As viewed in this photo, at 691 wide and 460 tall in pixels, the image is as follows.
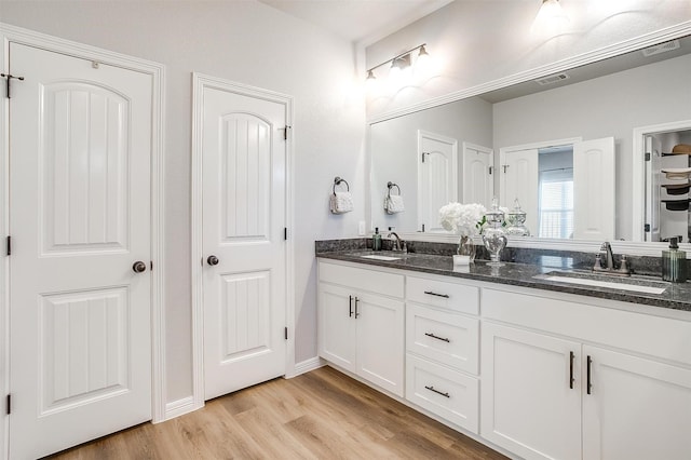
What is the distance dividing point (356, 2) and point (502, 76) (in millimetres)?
1124

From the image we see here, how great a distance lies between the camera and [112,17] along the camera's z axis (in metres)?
1.94

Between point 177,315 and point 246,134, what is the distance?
1223 millimetres

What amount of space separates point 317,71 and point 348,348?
82.2 inches

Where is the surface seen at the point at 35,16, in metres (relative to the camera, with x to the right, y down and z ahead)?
(-1.47, -1.01, 1.73)

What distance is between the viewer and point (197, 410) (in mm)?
2209

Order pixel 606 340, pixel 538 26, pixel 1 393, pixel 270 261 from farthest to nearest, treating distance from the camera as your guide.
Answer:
pixel 270 261 → pixel 538 26 → pixel 1 393 → pixel 606 340

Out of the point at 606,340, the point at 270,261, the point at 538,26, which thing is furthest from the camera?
the point at 270,261

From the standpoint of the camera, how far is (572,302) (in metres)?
1.46

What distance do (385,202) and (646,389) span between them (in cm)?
204

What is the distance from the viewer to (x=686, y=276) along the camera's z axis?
157cm

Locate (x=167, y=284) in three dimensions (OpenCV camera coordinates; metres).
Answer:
(-1.04, 0.32, 2.13)

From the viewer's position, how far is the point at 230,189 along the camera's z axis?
237 cm

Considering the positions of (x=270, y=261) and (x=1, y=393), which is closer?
(x=1, y=393)

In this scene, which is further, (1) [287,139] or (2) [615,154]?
(1) [287,139]

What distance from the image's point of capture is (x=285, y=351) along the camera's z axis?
2658mm

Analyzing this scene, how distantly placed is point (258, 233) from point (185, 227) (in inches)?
19.1

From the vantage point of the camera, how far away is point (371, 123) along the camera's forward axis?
3105 millimetres

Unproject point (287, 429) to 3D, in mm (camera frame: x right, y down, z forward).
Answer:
(-321, 1106, 2027)

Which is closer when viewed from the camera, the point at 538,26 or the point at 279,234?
the point at 538,26

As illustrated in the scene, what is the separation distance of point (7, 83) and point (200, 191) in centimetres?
97

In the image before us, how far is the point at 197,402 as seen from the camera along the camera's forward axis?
223 cm

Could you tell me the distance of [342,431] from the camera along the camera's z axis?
200 cm
